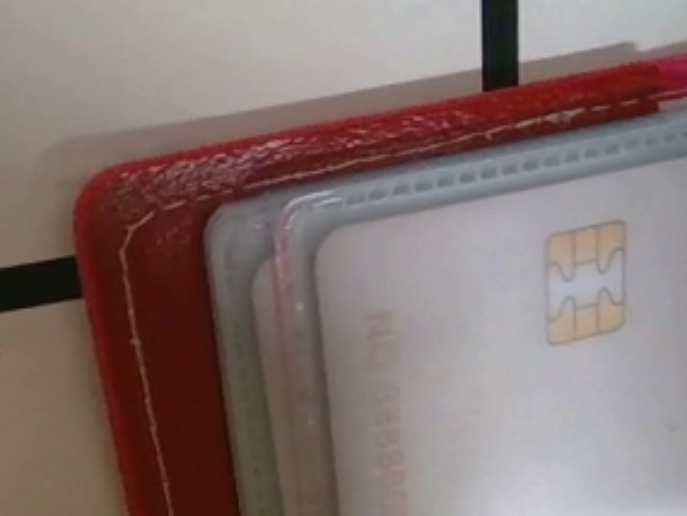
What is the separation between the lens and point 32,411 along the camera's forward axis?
0.274 feet

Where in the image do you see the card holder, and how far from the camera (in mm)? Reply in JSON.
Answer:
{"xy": [162, 418], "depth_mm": 85}

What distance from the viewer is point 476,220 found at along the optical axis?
0.09 m

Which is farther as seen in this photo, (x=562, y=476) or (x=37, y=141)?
(x=562, y=476)

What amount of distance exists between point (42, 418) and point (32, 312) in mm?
10

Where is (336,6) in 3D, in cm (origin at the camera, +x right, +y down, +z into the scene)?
(-0.1, -2.2, 8.5)

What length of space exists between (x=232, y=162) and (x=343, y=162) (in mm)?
10

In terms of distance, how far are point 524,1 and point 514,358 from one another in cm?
3.4

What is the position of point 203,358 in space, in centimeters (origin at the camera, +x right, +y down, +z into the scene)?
(-1.3, 0.9, 8.5)

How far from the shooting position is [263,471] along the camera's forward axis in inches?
3.47

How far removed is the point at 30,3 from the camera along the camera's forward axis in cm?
7.5

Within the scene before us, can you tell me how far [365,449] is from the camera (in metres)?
0.09

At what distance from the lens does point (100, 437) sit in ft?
0.28

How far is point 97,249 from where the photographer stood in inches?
3.17

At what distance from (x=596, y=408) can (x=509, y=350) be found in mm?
13

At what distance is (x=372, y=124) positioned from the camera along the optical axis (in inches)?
3.47
